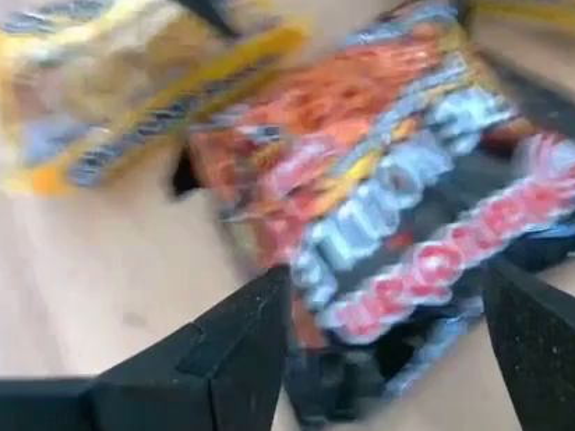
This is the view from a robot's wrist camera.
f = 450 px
**Question:** Quick check: how far is the surface at (94, 101) from the surface at (533, 261)?
**Answer:** 18.4 cm

**Question:** The surface at (94, 101) vs the surface at (487, 158), which is nearer the lens?
**Answer:** the surface at (487, 158)

**Question:** What's farther from the viewpoint: the surface at (557, 197) or the surface at (112, 268)?
**Answer:** the surface at (112, 268)

**Question:** Depth estimate for the surface at (533, 261), please.
**Answer:** 12.4 cm

